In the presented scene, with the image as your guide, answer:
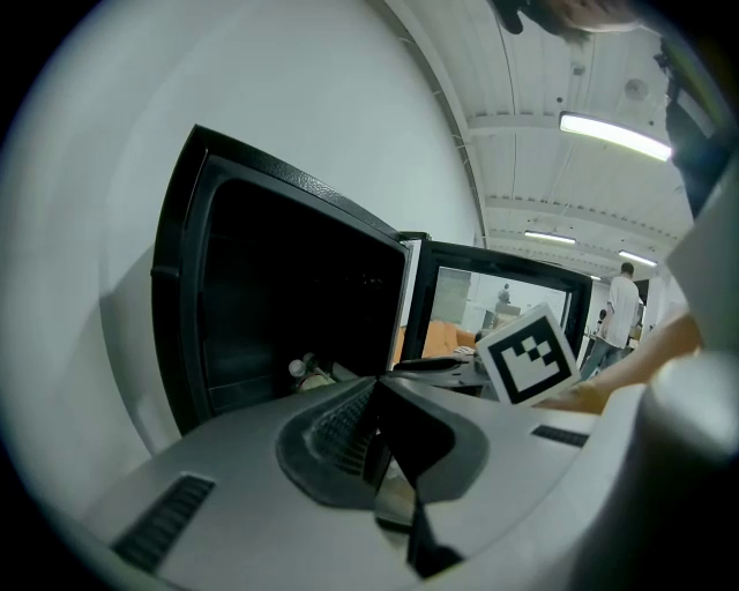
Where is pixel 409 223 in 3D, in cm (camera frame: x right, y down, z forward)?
(23.8, -43.4, 104.8)

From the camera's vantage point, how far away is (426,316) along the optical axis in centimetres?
34.1

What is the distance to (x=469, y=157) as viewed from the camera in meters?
1.729

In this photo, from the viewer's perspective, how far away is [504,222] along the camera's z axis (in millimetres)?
3325

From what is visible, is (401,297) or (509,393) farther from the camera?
(401,297)

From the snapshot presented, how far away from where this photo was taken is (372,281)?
0.369 m

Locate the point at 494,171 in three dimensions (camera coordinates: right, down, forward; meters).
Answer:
(1.877, -1.843, 2.021)

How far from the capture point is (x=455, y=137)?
4.989 ft

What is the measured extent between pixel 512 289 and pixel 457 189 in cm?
209.9

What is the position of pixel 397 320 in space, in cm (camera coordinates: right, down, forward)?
(5.8, 6.2, 37.7)

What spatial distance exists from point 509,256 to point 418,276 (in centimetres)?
18.3

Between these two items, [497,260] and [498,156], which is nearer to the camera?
[497,260]

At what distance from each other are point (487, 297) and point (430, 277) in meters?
0.131

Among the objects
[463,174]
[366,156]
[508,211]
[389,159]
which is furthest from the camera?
[508,211]

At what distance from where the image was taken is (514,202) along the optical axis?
254.3 cm

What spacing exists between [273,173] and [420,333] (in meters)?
0.341

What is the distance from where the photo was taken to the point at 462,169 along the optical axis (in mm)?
1929

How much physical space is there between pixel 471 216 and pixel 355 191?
2917 mm

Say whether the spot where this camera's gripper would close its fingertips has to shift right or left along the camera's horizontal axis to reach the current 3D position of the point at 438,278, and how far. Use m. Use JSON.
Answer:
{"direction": "right", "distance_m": 0.128}

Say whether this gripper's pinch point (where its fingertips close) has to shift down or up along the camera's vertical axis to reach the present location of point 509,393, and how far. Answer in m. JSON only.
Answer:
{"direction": "down", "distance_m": 0.024}

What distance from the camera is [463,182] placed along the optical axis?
2032mm

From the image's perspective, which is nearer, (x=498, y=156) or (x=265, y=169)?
(x=265, y=169)

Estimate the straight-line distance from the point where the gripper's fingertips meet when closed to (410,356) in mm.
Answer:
255

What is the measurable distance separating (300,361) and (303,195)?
405mm

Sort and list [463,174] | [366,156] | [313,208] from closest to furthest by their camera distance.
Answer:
[313,208] < [366,156] < [463,174]

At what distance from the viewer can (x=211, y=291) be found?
0.308m

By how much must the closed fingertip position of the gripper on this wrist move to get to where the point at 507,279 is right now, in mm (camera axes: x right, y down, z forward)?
(268, -78, 193)
